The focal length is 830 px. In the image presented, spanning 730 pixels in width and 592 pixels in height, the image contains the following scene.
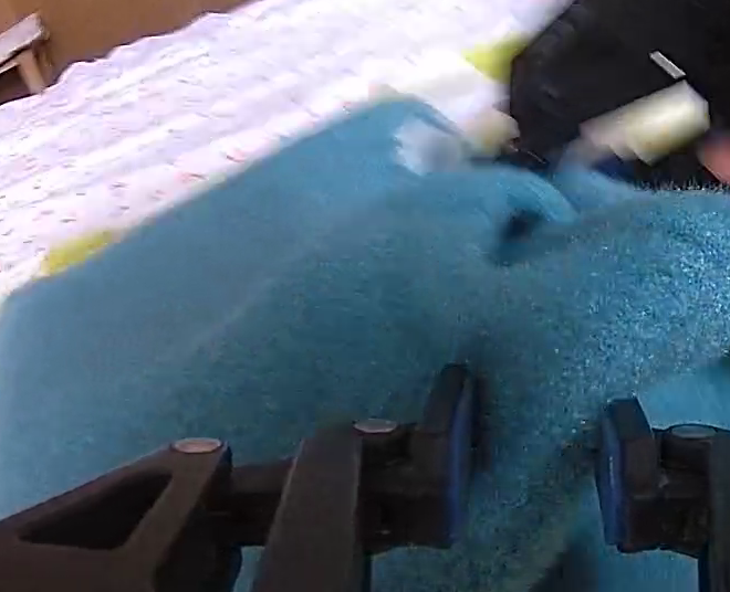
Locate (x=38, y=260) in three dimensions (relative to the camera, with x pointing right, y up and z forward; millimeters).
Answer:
(-225, 19, 535)

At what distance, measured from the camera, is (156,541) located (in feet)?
0.262

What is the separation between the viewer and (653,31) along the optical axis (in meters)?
0.205

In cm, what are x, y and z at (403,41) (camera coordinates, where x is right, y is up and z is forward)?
(2.8, 21.0, 66.1)

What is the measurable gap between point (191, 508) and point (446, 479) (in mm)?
34

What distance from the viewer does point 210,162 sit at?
0.575 meters

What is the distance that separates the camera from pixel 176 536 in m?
0.082

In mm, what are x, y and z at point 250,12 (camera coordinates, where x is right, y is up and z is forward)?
(-161, 367, 1043)

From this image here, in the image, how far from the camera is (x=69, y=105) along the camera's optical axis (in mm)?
937

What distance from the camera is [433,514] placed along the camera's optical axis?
0.336 feet

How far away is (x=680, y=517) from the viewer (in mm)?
96

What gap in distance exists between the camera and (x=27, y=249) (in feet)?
1.859

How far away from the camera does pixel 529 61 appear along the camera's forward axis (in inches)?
8.75
